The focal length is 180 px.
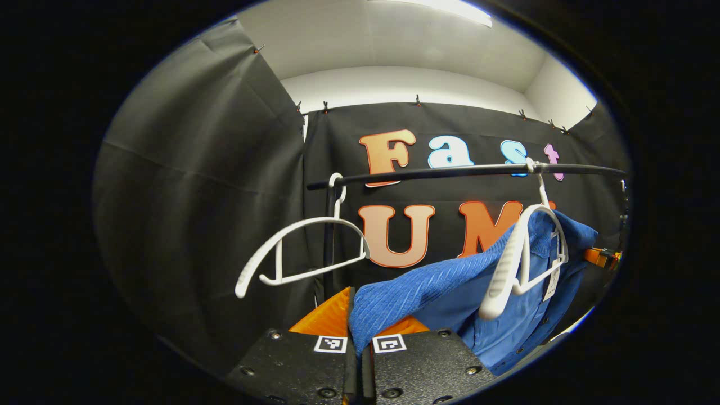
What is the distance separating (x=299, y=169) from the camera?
83.7cm

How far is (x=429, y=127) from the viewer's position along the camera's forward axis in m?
0.777

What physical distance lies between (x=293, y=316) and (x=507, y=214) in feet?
3.403

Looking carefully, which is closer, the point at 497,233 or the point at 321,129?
the point at 497,233

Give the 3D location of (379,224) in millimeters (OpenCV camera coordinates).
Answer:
(83, 91, 761)

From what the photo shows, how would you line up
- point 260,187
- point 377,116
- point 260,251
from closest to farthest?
point 260,251, point 260,187, point 377,116

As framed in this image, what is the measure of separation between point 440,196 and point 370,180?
0.515 meters

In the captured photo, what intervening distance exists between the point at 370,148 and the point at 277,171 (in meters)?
0.450

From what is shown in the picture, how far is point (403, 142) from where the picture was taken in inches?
31.41

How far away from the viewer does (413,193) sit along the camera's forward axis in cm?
73.6

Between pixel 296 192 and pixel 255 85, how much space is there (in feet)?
1.858

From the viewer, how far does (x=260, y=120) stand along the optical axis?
0.533 meters

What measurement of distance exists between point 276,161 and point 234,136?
26.3 cm

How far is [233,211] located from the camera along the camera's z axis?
43.1 centimetres

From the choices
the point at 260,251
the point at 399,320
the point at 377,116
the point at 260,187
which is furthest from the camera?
the point at 377,116

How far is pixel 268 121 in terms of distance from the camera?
23.21 inches

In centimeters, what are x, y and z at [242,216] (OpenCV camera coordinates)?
(-36.2, 3.8, 47.1)

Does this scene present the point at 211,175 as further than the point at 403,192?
No

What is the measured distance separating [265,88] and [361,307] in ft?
2.720

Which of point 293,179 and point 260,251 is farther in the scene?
point 293,179

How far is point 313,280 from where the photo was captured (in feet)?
2.459

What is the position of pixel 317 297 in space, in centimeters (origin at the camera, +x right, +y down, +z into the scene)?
(-19.8, 49.1, 72.3)

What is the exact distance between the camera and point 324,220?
0.270 m
